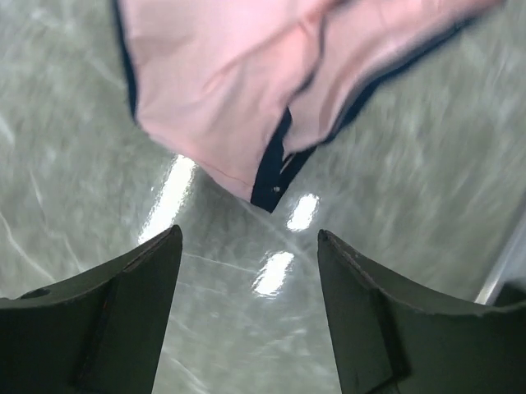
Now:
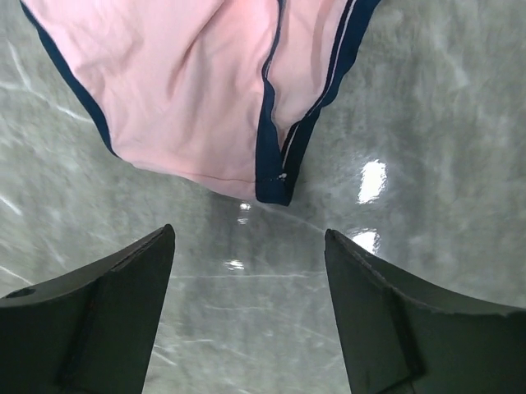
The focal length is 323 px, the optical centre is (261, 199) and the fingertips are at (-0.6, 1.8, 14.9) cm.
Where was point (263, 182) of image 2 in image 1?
[260, 189]
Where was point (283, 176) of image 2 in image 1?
[276, 189]
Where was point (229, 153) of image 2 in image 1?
[239, 156]
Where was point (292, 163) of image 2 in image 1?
[284, 181]
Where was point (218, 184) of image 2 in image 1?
[223, 178]
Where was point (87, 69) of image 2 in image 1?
[140, 42]
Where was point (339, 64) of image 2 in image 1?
[344, 120]
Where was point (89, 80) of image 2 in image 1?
[138, 51]
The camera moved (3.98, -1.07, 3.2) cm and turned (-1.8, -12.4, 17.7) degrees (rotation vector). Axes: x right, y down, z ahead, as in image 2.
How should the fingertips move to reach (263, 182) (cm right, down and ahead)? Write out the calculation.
Same point in image 1: (260, 189)
Lens distortion: small
Without the rotation = (260, 189) rotated by (1.8, 12.4, -17.7) degrees = (325, 169)
Disparity in x = 325 - 263 = 62 px
Pixels from centre = 325 - 261 = 64 px
Depth = (focal length · move right - pixels from centre · move ahead) / disparity = (323 · 3.98 - 64 · 3.2) / 62 = (1285.54 - 204.8) / 62 = 1080.74 / 62 = 17.4 cm
Right of the camera = (x - centre x) · depth / focal length = (263 - 261) · 17.4 / 323 = 0.1 cm
Down from the camera = (y - centre y) · depth / focal length = (182 - 199) · 17.4 / 323 = -0.9 cm
From the fingertips = (right, down, depth) - fingertips = (0.1, -0.9, 17.4) - (-0.6, 1.8, 14.9) = (0.7, -2.7, 2.5) cm
Would the fingertips close on that exact spot? no
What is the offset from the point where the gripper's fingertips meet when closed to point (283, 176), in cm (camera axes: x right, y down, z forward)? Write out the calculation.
Same point in image 1: (276, 189)
Lens distortion: small
Without the rotation = (276, 189) rotated by (1.8, 12.4, -17.7) degrees = (341, 163)
Disparity in x = 341 - 283 = 58 px
Pixels from centre = 341 - 261 = 80 px
Depth = (focal length · move right - pixels from centre · move ahead) / disparity = (323 · 3.98 - 80 · 3.2) / 58 = (1285.54 - 256) / 58 = 1029.54 / 58 = 17.8 cm
Right of the camera = (x - centre x) · depth / focal length = (283 - 261) · 17.8 / 323 = 1.2 cm
Down from the camera = (y - centre y) · depth / focal length = (176 - 199) · 17.8 / 323 = -1.3 cm
From the fingertips = (right, down, depth) - fingertips = (1.2, -1.3, 17.8) - (-0.6, 1.8, 14.9) = (1.8, -3.1, 2.9) cm
Would the fingertips close on that exact spot? no
